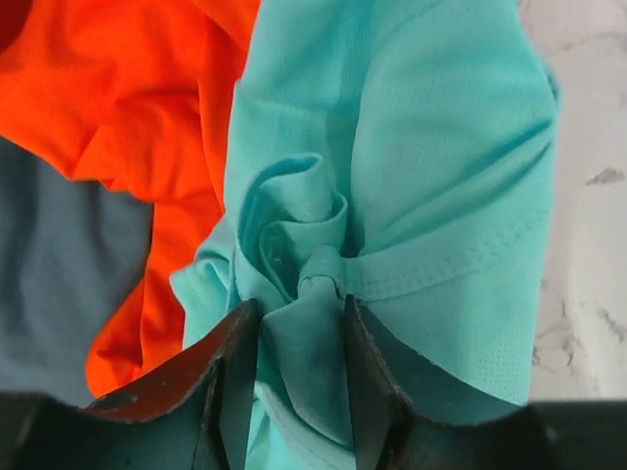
From the camera, how far is the surface at (196, 65)? Report lengths in centimeters.
Answer:
21 centimeters.
How far does the surface at (296, 279) lie from the point of view of this shot? Report lengths in centimeters.
Answer:
15 centimeters.
The surface at (573, 1): more than 26 centimeters from the lens or not? Answer yes or no.
Answer:
No.
how far apart the surface at (573, 27) and the surface at (491, 314)
Report lengths in centimeters.
Answer:
12 centimeters.
camera to the surface at (573, 27) distance pls
Report lengths in centimeters.
Answer:
18 centimeters.
